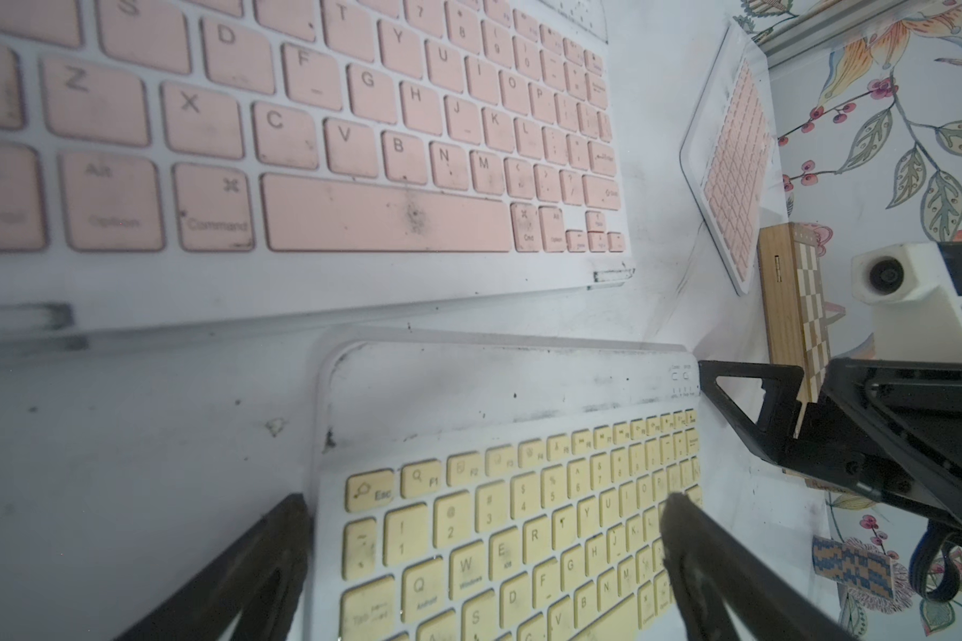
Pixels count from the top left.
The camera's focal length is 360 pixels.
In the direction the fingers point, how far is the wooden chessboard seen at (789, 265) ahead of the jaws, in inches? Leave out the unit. 10.9
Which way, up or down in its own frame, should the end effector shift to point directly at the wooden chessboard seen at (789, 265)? down
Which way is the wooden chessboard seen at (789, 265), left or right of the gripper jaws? right
